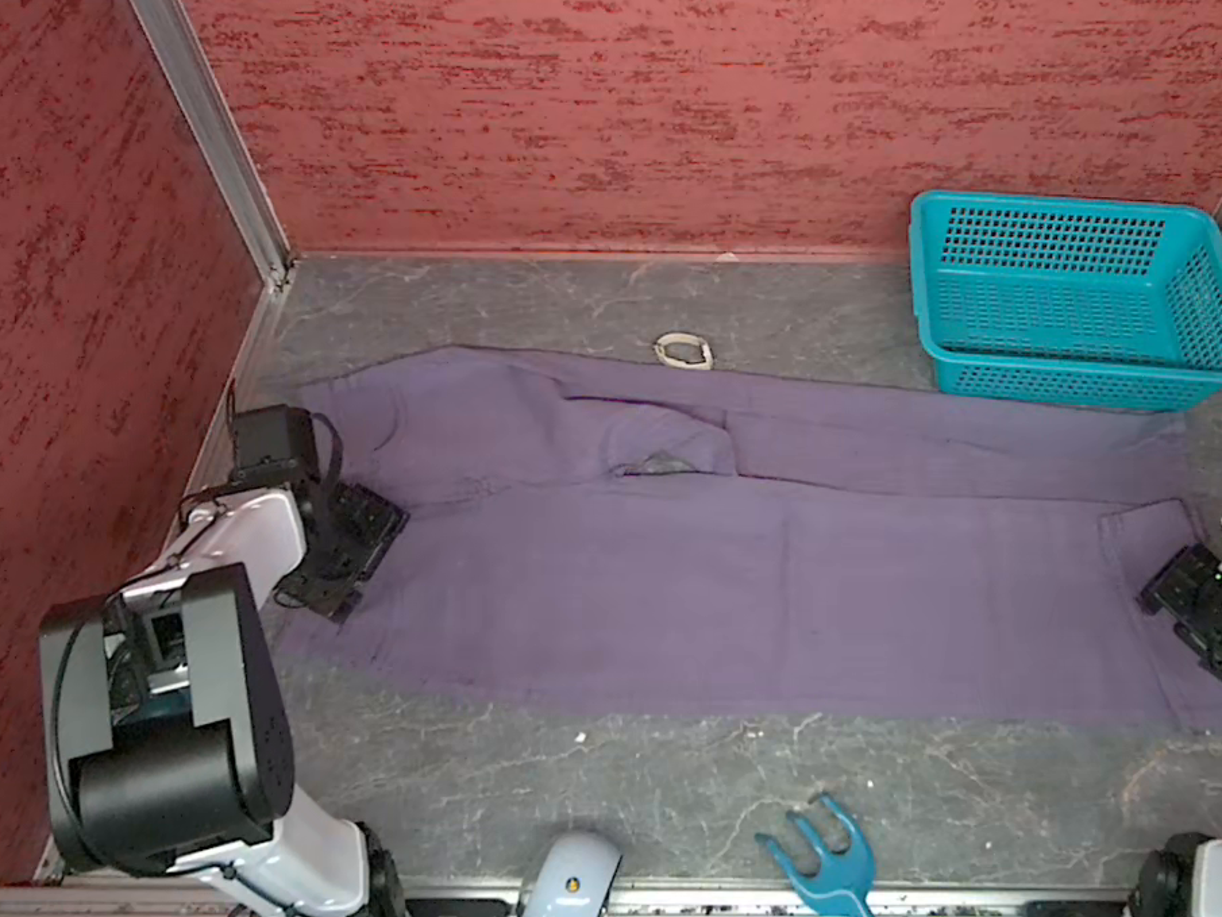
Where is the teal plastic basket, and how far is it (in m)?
(1107, 301), 1.202 m
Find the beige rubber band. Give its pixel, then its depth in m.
(683, 355), 1.147 m
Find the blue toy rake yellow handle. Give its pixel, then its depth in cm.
(845, 881), 77.2 cm
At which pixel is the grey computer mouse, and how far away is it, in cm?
(569, 886), 69.8 cm
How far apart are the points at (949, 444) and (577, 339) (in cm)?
44.5
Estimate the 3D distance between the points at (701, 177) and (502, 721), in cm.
64.0
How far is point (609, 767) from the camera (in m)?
0.848
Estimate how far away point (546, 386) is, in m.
1.078
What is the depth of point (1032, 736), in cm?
86.9
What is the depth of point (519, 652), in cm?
89.9
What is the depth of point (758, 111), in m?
1.091
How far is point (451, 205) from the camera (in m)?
1.215
